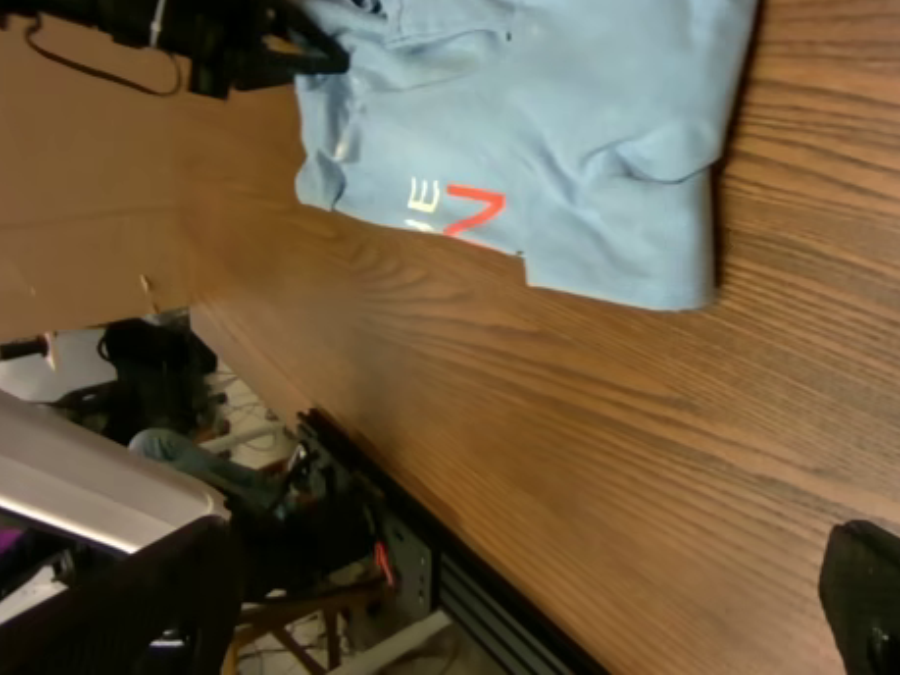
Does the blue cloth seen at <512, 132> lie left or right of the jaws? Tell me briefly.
Left, judging by the image.
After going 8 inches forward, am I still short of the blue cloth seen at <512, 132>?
yes
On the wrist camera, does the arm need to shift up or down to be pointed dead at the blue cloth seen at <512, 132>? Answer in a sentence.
Move the hand up.
